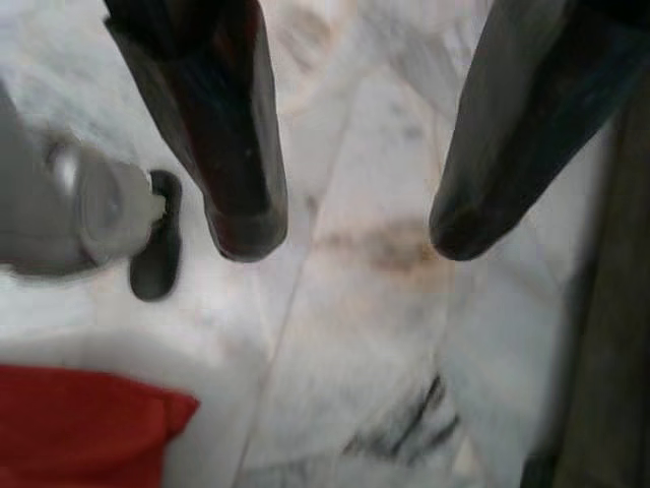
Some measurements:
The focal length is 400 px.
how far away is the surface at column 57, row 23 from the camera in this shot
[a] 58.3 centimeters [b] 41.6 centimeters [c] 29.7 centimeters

a

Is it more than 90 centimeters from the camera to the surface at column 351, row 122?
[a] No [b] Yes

a

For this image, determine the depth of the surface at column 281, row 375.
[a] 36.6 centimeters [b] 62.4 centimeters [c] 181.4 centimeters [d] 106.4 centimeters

b

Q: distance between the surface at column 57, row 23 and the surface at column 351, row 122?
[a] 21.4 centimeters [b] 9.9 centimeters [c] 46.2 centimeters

c

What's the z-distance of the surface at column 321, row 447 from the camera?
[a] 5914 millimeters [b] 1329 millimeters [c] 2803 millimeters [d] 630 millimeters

d

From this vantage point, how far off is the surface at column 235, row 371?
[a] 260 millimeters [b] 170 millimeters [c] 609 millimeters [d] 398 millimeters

c

